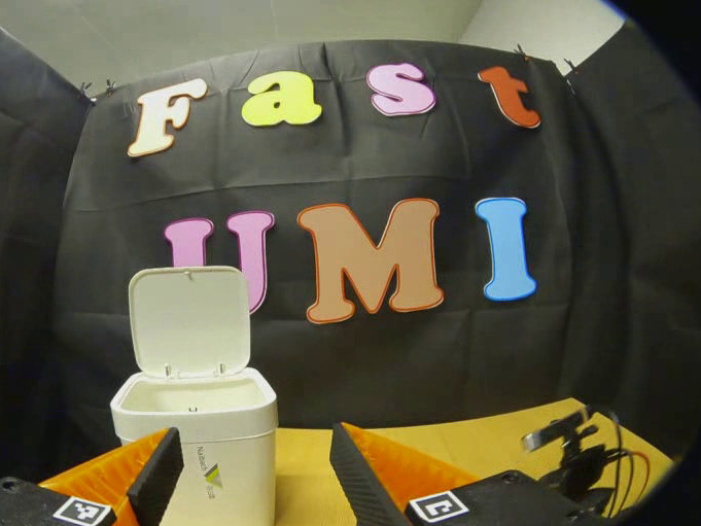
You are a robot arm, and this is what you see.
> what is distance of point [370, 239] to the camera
Approx. 746mm.
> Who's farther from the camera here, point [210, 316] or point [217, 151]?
Point [217, 151].
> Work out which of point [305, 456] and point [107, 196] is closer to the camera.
Point [305, 456].
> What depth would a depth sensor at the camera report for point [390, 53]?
Approx. 815mm.
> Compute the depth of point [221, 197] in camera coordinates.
Approx. 766mm.
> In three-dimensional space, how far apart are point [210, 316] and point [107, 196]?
Approx. 685mm.
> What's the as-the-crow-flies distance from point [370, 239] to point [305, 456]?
Approx. 568mm.
